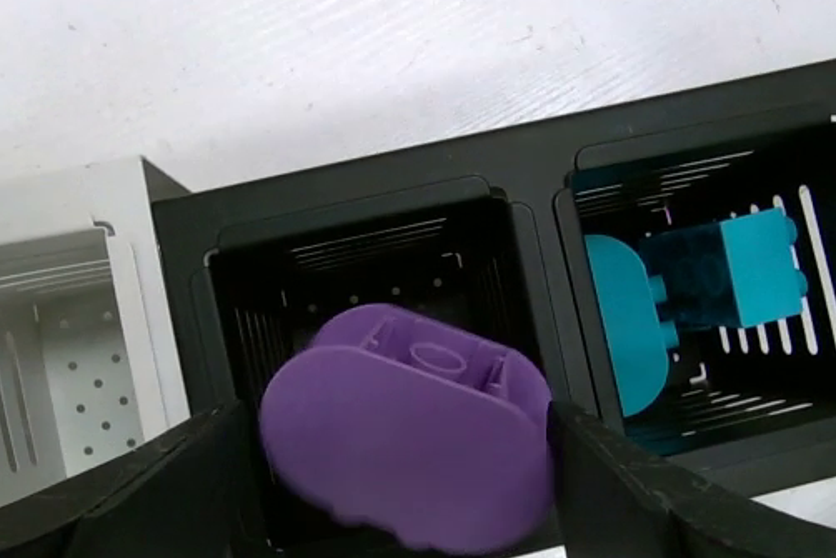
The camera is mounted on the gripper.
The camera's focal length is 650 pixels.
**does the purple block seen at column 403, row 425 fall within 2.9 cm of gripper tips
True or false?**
True

